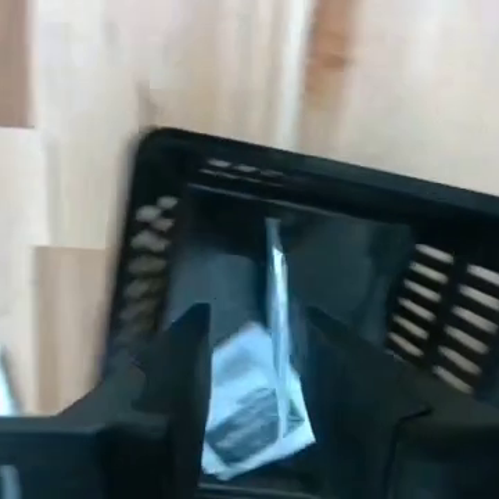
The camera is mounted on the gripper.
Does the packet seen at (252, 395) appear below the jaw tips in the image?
Yes.
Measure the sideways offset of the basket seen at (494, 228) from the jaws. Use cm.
From here, 6.9 centimetres to the right.
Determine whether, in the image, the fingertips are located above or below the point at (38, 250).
The fingertips appear below the point at (38, 250) in the image.
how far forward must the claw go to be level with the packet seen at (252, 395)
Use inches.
2.0 inches in the pointing direction.
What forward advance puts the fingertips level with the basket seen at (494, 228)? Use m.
That'd be 0.027 metres.
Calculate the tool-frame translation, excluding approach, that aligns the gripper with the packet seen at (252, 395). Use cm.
Move the gripper 0.3 centimetres to the right and 5.8 centimetres down.
